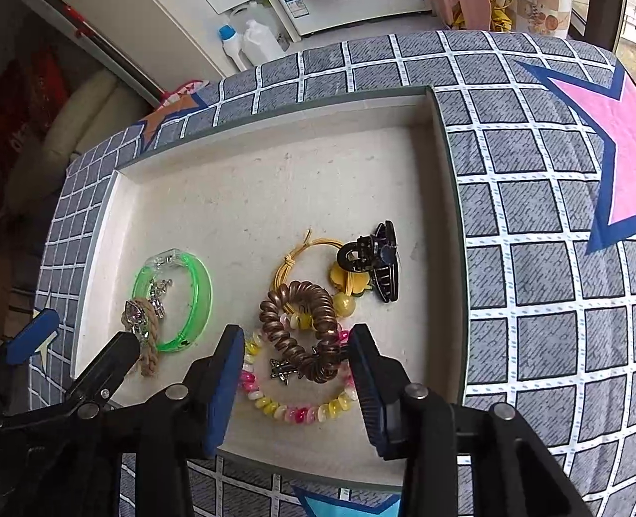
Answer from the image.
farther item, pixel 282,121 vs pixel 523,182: pixel 282,121
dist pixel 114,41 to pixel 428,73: 1.058 m
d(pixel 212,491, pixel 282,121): 0.266 m
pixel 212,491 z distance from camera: 0.162 m
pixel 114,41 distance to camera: 0.661 m
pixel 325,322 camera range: 0.147 m
